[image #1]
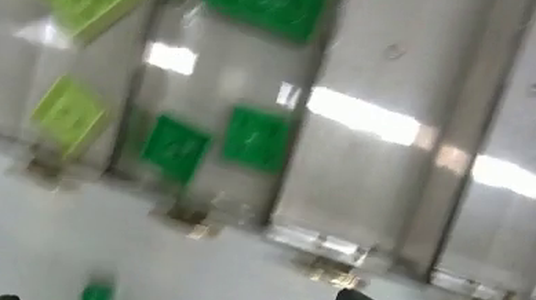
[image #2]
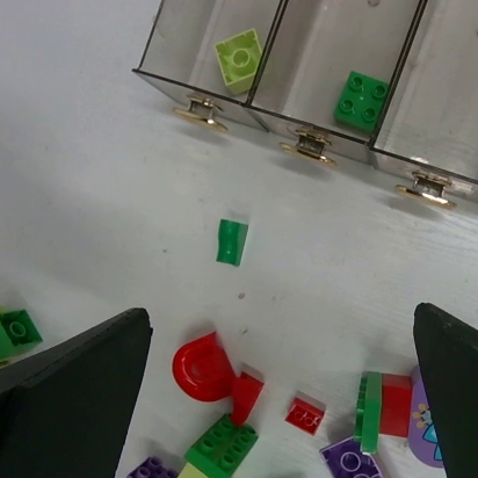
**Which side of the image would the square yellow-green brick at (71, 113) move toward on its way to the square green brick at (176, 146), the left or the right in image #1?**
Right

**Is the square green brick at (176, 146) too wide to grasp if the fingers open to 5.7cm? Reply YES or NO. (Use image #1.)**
NO

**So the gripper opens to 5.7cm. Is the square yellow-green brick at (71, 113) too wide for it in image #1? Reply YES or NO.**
NO

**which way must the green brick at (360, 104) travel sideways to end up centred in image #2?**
Left

